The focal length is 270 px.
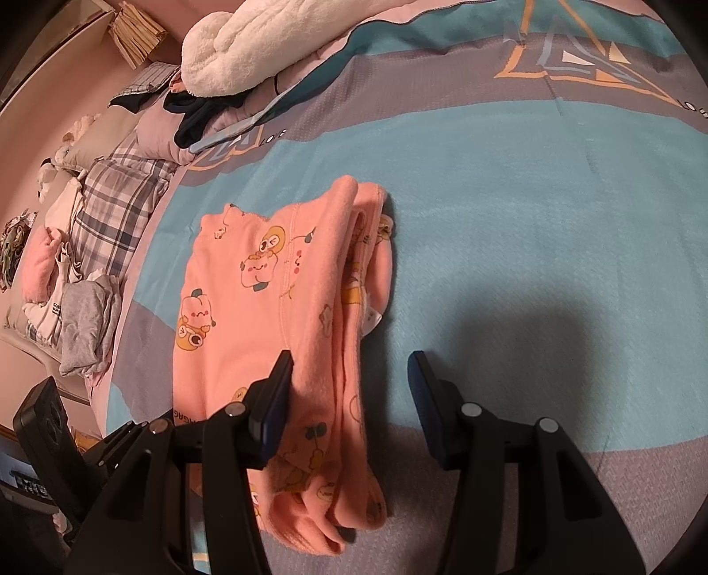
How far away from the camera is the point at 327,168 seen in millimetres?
229

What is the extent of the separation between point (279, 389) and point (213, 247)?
6.21 inches

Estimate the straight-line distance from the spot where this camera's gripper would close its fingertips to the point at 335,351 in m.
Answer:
0.024

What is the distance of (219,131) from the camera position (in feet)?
1.553

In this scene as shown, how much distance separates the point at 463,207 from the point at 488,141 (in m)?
0.065

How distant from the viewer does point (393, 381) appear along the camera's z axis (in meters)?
0.129

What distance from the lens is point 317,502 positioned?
92 millimetres

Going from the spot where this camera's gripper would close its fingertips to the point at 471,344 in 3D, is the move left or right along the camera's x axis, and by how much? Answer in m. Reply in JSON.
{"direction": "right", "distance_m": 0.053}

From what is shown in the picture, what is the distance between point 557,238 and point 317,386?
0.138 metres

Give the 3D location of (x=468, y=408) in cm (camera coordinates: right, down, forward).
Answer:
(3.6, 3.7, 7.5)

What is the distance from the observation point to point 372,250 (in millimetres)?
142

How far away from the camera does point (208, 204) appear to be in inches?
13.90

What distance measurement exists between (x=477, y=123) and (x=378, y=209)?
0.118m

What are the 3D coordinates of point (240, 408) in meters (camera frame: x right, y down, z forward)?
(-0.037, 0.038, 0.076)

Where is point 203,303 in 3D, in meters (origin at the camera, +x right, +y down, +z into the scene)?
(-0.116, 0.010, 0.186)

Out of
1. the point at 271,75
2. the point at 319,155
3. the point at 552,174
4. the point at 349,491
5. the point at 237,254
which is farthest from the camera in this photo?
the point at 271,75

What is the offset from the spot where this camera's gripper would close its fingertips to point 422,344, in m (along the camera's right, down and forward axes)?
(0.032, -0.010, 0.001)

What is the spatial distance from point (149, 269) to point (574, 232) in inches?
22.16

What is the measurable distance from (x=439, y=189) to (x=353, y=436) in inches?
5.93

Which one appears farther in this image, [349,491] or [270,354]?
[270,354]

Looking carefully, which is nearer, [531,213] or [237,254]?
[531,213]

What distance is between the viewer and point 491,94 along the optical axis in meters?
0.171

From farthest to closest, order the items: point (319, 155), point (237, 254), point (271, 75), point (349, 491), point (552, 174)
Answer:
1. point (271, 75)
2. point (319, 155)
3. point (237, 254)
4. point (552, 174)
5. point (349, 491)

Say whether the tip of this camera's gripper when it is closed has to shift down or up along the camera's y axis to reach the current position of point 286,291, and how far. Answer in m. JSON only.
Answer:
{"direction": "up", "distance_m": 0.036}

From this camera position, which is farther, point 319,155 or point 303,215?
point 319,155

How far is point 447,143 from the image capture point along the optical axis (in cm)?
17.4

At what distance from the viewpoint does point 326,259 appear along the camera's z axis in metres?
0.111
